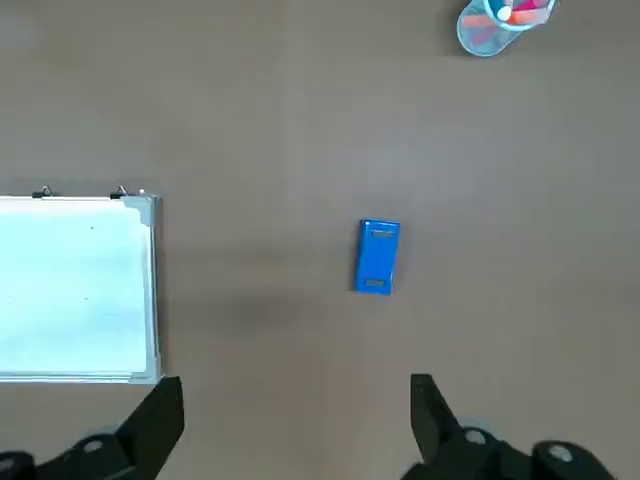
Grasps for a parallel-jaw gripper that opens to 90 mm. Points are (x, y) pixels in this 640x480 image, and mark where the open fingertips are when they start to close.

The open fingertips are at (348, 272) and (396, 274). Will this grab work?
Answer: Yes

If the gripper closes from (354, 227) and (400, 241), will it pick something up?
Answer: Yes

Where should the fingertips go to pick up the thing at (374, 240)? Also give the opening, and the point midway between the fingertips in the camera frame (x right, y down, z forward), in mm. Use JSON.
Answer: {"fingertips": [[350, 252], [399, 258]], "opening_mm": 75, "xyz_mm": [82, 21, 591]}

